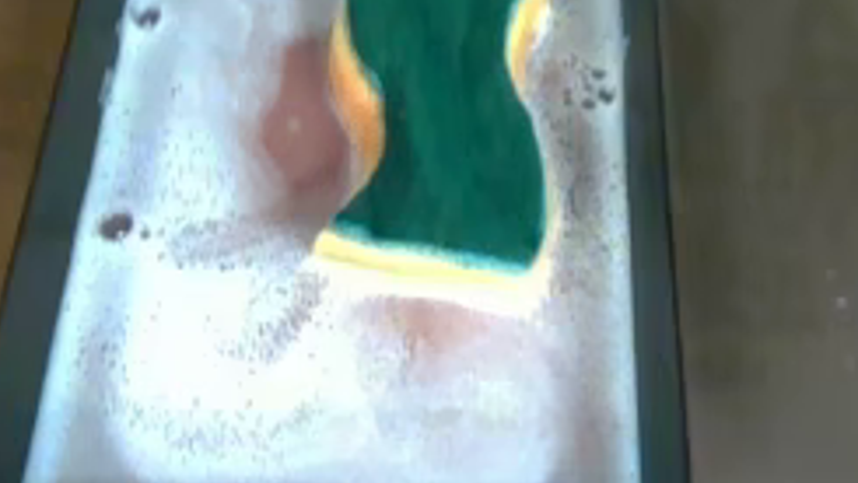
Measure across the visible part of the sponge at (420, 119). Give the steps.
True size ≈ 6.5 cm
Edges: (337, 113), (533, 128)
Size in pixels = √((533 − 337)² + (128 − 113)²) = 197 px
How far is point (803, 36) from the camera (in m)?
0.436
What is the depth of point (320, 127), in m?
0.379
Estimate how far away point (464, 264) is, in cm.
33.9
